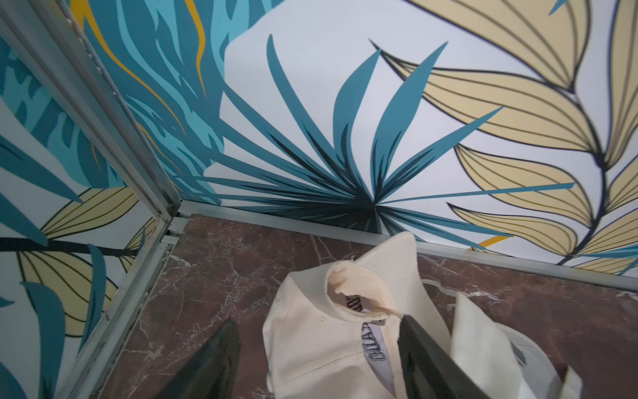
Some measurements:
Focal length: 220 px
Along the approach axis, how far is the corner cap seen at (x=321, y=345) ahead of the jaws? 0.090 m or so.
